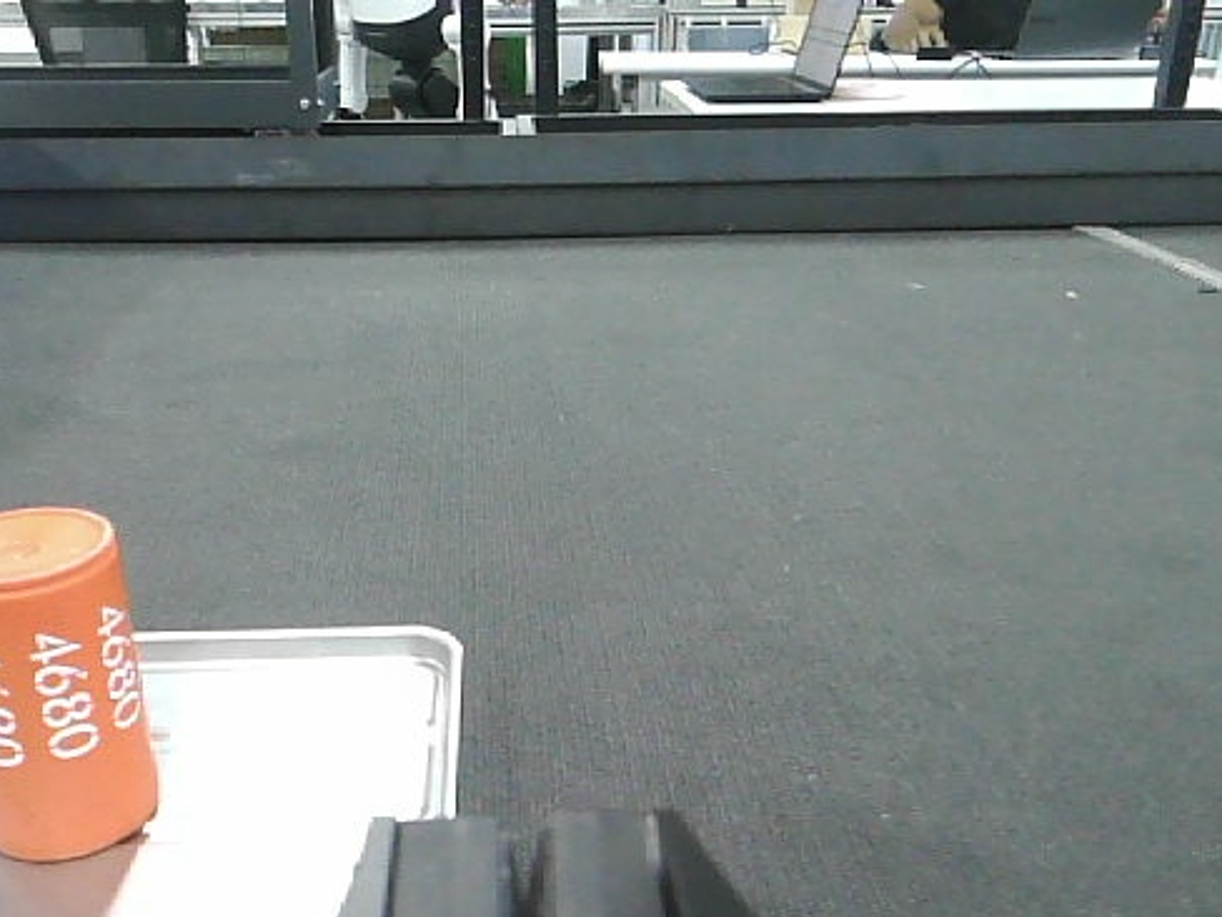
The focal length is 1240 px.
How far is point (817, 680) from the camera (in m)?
0.399
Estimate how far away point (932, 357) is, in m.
0.702
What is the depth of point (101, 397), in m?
0.665
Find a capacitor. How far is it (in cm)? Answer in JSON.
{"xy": [38, 685], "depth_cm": 29.9}
